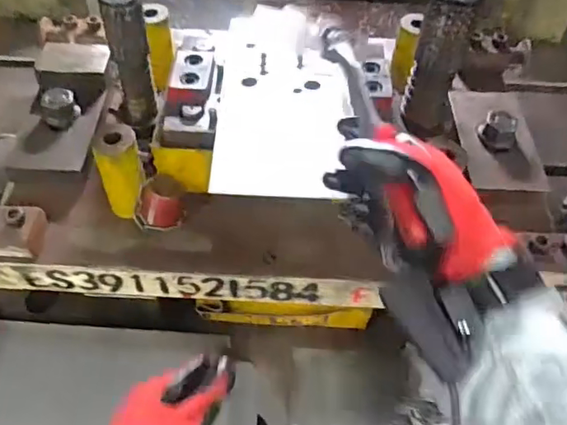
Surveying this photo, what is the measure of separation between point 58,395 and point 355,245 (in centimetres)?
35.3

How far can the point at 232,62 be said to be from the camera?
0.591 metres

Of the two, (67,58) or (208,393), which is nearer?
(208,393)

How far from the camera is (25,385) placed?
0.571 m

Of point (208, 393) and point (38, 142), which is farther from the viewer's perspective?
point (38, 142)

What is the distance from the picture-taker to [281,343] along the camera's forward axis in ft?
2.022

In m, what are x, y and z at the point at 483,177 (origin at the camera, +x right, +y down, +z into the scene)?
(0.207, -0.037, 0.592)

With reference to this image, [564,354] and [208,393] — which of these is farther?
[208,393]

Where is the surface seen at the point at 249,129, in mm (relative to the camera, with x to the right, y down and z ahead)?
(-34, -80, 535)

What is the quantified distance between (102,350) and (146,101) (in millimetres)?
282

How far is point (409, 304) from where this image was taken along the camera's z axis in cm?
35.7

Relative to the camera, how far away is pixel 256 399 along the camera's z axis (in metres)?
0.590

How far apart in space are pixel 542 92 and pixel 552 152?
4.08 inches

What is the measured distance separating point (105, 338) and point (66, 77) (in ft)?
1.012

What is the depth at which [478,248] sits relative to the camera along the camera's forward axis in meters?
0.356

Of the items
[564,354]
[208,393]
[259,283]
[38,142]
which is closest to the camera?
[564,354]

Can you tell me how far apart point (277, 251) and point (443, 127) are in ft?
0.724

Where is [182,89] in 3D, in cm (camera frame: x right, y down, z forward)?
(-10.1, -12.3, 55.2)

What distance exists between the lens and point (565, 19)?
0.982 m

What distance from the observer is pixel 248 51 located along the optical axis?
0.606 metres

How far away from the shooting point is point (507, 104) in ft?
2.204

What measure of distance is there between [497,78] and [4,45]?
2.633 ft

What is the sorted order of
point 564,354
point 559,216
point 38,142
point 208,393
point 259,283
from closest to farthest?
point 564,354, point 208,393, point 259,283, point 38,142, point 559,216
